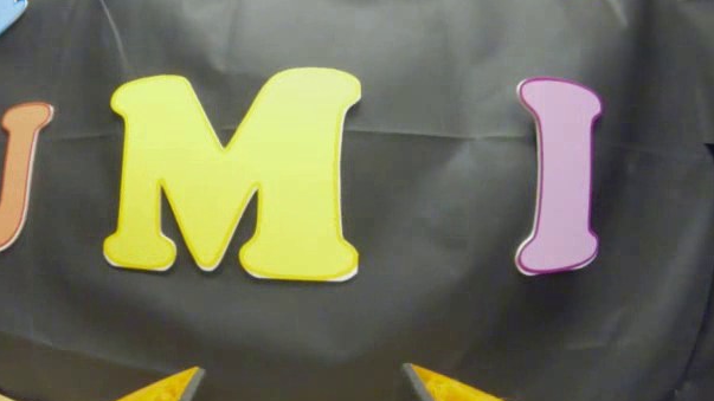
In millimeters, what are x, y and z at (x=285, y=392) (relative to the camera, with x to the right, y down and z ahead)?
(-90, 302, 457)

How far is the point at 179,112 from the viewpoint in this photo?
1.528 ft

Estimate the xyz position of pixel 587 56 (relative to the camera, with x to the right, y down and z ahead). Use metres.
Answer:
(0.395, -0.272, 0.505)

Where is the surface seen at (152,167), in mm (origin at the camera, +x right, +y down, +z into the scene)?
(-274, -54, 457)

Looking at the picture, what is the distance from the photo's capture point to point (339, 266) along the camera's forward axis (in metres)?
0.47

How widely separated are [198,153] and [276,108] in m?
0.12

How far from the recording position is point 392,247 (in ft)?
1.55

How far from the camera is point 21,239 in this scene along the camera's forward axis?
0.43 meters

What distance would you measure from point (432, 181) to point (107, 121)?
47.3cm

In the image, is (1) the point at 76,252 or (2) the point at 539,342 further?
(2) the point at 539,342

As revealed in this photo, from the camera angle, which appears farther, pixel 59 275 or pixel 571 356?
pixel 571 356

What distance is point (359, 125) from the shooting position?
0.48m

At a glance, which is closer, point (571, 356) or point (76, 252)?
point (76, 252)

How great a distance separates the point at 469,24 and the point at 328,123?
287 mm

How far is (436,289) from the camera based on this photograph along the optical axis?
47.4cm

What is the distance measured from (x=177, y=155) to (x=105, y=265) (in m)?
0.21

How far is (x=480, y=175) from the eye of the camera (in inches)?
19.04

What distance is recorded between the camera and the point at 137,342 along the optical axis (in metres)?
0.43

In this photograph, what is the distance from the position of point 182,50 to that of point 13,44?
42.6 cm

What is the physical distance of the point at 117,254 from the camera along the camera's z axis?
17.41 inches

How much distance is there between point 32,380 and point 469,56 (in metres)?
0.93
